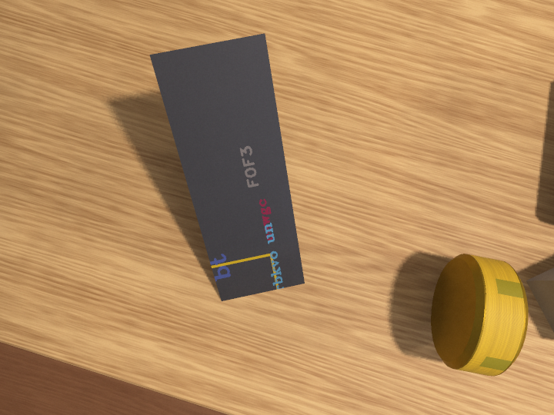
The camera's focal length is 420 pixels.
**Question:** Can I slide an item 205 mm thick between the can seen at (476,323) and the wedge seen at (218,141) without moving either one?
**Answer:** No

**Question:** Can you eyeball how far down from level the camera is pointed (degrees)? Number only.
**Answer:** 80

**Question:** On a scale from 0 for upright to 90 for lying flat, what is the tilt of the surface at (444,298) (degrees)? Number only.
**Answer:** 0

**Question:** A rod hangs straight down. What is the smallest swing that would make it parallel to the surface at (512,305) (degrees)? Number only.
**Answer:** 80

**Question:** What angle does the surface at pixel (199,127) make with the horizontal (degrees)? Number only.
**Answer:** 39

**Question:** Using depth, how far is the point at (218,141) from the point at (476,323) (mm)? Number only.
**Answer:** 211

